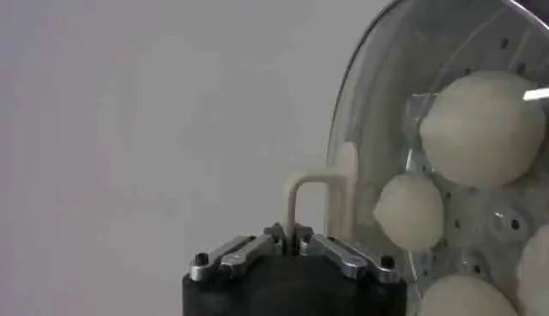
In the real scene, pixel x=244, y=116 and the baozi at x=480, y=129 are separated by 343 mm, point to point.
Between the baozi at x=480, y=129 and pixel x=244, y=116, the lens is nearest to the baozi at x=480, y=129.
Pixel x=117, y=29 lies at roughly 428 mm from the camera.
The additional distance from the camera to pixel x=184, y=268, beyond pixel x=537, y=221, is 314 mm.
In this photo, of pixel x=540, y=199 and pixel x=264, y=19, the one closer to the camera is pixel x=540, y=199.
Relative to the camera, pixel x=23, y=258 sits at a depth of 464 mm.
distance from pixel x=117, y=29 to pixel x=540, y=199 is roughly 523 mm
